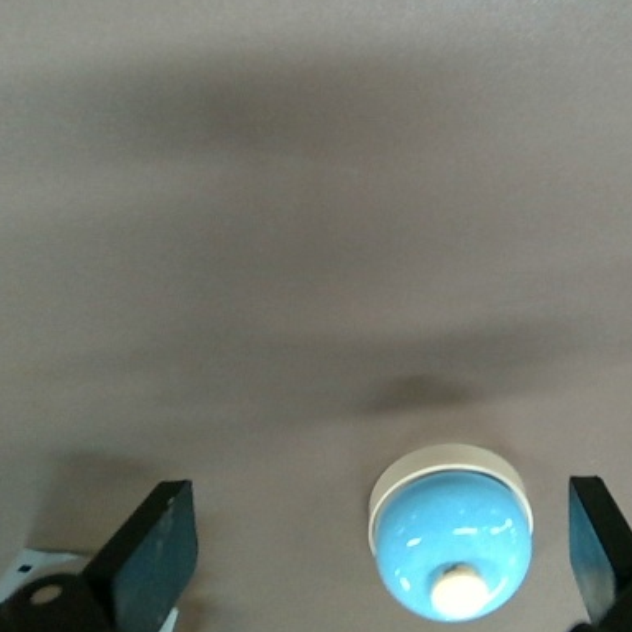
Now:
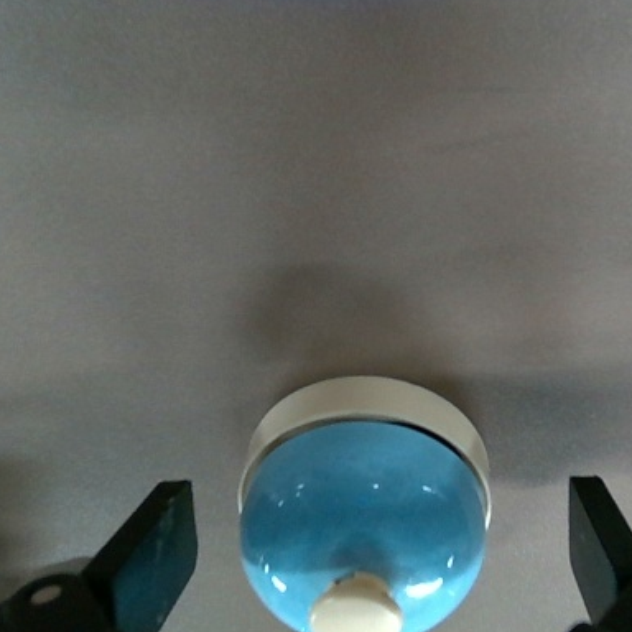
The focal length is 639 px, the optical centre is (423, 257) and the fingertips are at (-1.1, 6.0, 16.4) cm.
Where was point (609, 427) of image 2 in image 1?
[604, 467]
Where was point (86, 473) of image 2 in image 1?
[259, 522]
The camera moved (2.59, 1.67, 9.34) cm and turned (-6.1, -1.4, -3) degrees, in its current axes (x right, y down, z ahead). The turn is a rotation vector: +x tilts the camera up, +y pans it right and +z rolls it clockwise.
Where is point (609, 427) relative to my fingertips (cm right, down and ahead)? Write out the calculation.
Same point in image 1: (604, 467)
Lens distortion: small, but there's too little parallax to triangulate reliably
Depth: about 16.1 cm
Right of the camera = (x - centre x) * depth / focal length = (609 - 423) * 16.1 / 639 = 4.7 cm
Down from the camera = (y - centre y) * depth / focal length = (427 - 257) * 16.1 / 639 = 4.3 cm
Offset = (right, down, depth) - fingertips = (4.7, 4.3, 16.1) - (-1.1, 6.0, 16.4) = (5.8, -1.7, -0.3) cm
Between the fingers? no
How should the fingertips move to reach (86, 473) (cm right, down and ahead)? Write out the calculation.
Same point in image 1: (259, 522)
Lens distortion: small
With the camera's turn undone = (259, 522) rotated by (6.1, 1.4, 3) degrees = (270, 436)
Disparity in x = 270 - 86 = 184 px
Pixels from centre = 270 - 423 = -153 px
Depth = (focal length * move right - pixels from centre * move ahead) / disparity = (639 * 2.59 - (-153) * 9.34) / 184 = (1655.01 - (-1429.02)) / 184 = 3084.03 / 184 = 16.8 cm
Right of the camera = (x - centre x) * depth / focal length = (86 - 423) * 16.8 / 639 = -8.9 cm
Down from the camera = (y - centre y) * depth / focal length = (473 - 257) * 16.8 / 639 = 5.7 cm
Offset = (right, down, depth) - fingertips = (-8.9, 5.7, 16.8) - (-1.1, 6.0, 16.4) = (-7.8, -0.3, 0.4) cm
Between the fingers? no
